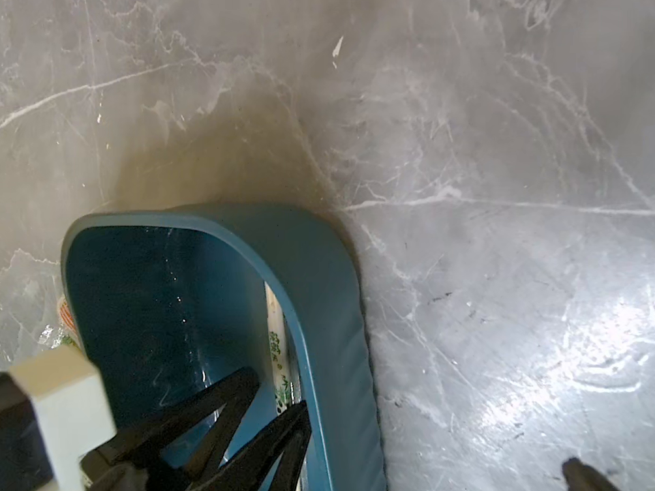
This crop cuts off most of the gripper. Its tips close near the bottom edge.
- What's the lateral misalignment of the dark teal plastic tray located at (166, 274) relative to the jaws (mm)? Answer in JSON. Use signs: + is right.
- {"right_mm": -109}
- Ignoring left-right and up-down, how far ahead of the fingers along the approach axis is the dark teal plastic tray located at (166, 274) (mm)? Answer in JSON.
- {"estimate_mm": 174}
